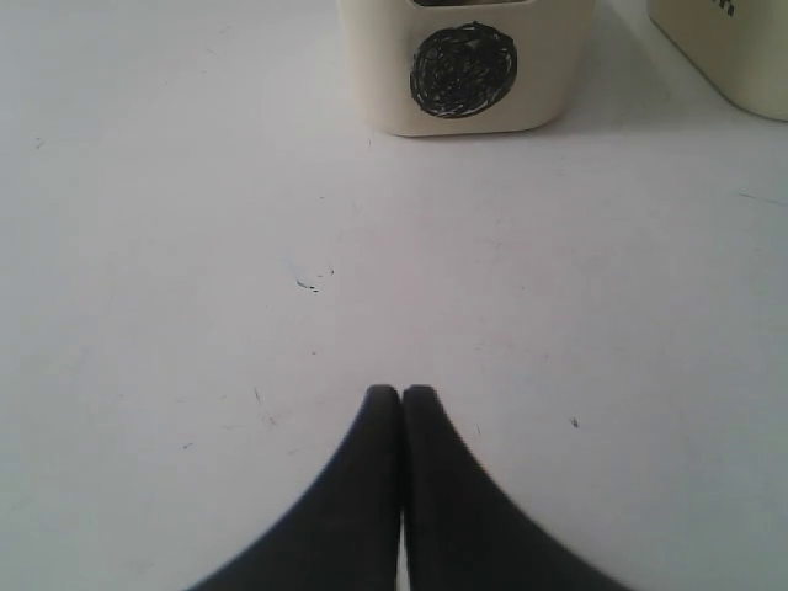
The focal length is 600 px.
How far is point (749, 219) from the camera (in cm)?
35.1
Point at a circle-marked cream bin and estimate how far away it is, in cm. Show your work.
Position in the image: (469, 68)
Endpoints: (351, 67), (575, 67)
Size in the image = 575 - 351 = 224 px
Physical size ~ 14.8 cm
Distance = focal length * physical size / size in the image = 600 * 14.8 / 224 = 39.6 cm
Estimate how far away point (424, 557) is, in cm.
6.7
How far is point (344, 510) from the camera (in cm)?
7.5
